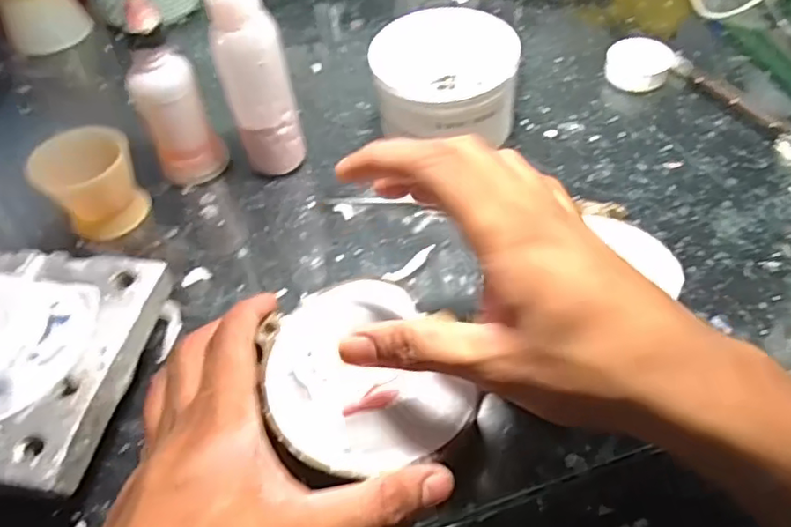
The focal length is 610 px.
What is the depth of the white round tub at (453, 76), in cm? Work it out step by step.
Edges: (367, 62), (520, 62)
Real size ≈ 10.2 cm
Apparent size = 520 - 367 = 153 px
Distance = focal length * real size / apparent size = 610 * 10.2 / 153 = 40.7 cm
